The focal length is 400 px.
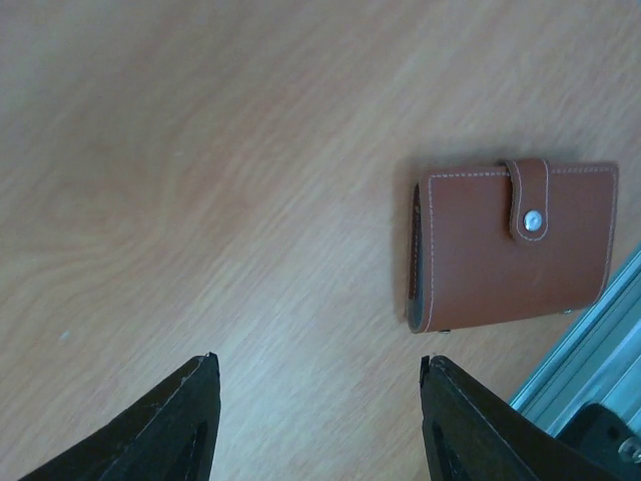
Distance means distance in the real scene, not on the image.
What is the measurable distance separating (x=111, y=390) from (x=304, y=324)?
89mm

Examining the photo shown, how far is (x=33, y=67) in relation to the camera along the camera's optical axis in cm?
14.4

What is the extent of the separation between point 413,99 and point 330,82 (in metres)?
0.040

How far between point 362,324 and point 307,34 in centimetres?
13.4

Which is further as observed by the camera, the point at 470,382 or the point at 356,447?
the point at 356,447

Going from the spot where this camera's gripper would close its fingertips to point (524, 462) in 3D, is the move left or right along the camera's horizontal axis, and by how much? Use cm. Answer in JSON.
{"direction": "right", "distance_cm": 2.7}

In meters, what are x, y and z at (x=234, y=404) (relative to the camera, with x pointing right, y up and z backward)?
(-0.039, -0.078, -0.185)

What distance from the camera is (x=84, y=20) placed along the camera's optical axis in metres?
0.145

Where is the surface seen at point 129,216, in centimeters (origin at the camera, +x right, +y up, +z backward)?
(-7.7, 0.8, -16.0)

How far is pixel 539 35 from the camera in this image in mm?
192

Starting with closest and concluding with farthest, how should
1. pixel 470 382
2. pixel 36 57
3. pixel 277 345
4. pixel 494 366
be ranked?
pixel 470 382, pixel 36 57, pixel 277 345, pixel 494 366

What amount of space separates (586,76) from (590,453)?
21.3cm

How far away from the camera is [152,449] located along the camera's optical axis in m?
0.064

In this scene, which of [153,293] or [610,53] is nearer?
[153,293]

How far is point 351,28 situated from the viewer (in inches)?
6.67

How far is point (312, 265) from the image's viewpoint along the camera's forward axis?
183 mm

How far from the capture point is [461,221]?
17.8 cm

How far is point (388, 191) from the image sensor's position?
186mm

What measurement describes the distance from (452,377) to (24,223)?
0.532 feet

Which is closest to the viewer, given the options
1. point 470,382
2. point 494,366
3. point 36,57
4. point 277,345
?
point 470,382

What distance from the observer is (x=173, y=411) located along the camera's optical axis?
7.1 centimetres

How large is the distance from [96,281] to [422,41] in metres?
0.176

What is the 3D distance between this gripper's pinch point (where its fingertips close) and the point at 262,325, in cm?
9.0

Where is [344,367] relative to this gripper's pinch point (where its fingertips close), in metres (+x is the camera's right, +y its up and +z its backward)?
(0.012, -0.030, -0.100)

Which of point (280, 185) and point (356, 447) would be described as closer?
point (280, 185)

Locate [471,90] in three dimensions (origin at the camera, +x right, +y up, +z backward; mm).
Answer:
(74, 70, -188)

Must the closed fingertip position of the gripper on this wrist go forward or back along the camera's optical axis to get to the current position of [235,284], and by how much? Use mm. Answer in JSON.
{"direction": "forward", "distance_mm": 80}
